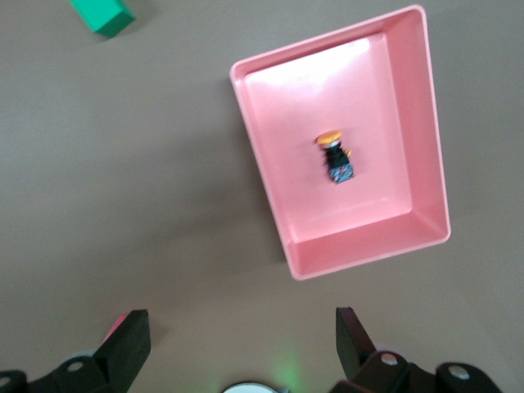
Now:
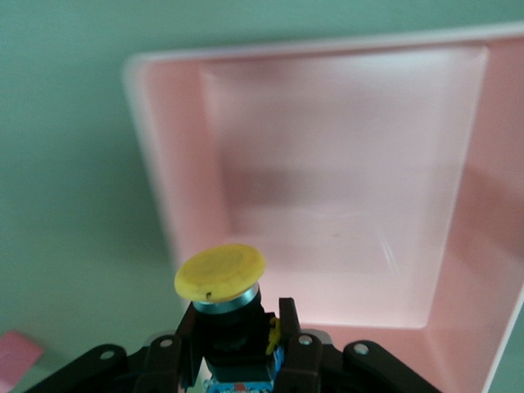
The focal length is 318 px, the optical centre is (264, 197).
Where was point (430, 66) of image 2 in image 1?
[361, 49]
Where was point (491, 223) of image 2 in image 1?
[417, 115]
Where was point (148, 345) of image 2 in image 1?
on the gripper
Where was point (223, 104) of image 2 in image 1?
[258, 96]
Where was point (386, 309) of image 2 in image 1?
[385, 204]
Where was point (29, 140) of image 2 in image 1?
[141, 149]
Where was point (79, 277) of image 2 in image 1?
[175, 246]
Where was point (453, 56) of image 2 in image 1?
[371, 41]
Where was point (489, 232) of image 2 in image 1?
[418, 120]
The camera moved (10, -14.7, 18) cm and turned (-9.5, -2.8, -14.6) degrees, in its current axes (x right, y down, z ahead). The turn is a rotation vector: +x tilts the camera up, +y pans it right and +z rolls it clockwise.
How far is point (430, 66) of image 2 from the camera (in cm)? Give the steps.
In image 1: (361, 49)
Lens distortion: small
Without the rotation = (361, 49) rotated by (9.5, 2.8, 14.6) degrees = (434, 12)
Shift in y = 12 - 66 = -54 px
Pixels from centre = 12 - 197 = -185 px
Depth = (focal length * move down - pixels from centre * move ahead) / shift = (318 * (-14.7) - (-185) * 18) / (-54) = (-4674.6 - (-3330)) / (-54) = -1344.6 / (-54) = 24.9 cm
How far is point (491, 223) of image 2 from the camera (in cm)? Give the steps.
In image 1: (417, 115)
Lens distortion: small
Without the rotation = (417, 115) rotated by (9.5, 2.8, 14.6) degrees = (469, 101)
Shift in y = 101 - 223 = -122 px
Pixels from centre = 101 - 197 = -96 px
Depth = (focal length * move down - pixels from centre * move ahead) / shift = (318 * (-14.7) - (-96) * 18) / (-122) = (-4674.6 - (-1728)) / (-122) = -2946.6 / (-122) = 24.2 cm
